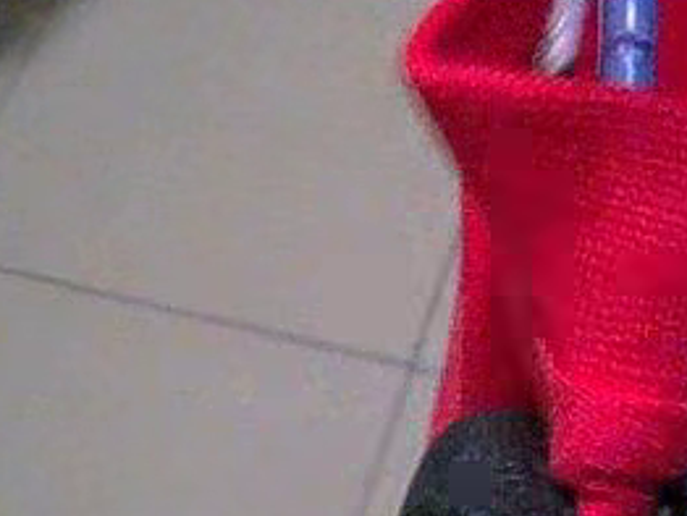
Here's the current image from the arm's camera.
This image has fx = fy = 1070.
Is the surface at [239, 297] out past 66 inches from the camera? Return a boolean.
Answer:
false
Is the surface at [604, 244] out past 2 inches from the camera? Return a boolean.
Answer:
true
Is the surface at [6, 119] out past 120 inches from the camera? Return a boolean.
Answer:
false
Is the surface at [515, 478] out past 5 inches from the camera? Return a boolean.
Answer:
false
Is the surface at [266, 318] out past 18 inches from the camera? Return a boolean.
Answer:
true
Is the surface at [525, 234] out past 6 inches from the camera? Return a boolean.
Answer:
false
